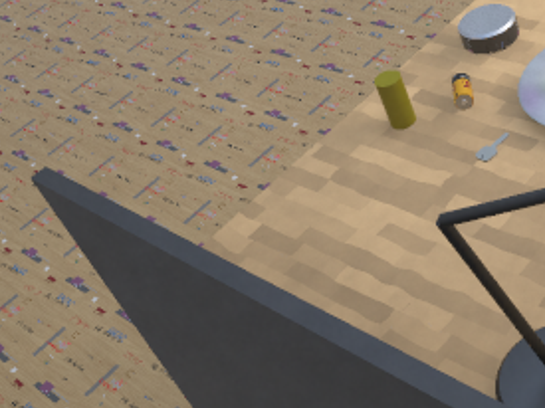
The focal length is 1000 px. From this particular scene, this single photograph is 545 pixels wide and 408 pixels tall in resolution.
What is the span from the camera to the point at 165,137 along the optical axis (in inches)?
109.39

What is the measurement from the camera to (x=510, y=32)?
135.0 centimetres

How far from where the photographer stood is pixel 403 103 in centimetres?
129.2

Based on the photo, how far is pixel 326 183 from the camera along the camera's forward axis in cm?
129.3

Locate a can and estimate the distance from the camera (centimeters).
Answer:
(488,28), 135.3 centimeters

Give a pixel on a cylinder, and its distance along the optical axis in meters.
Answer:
[395, 100], 1.285 meters

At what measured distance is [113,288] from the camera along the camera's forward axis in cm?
121.7

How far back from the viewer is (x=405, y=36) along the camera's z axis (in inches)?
107.05

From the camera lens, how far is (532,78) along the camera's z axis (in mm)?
1265
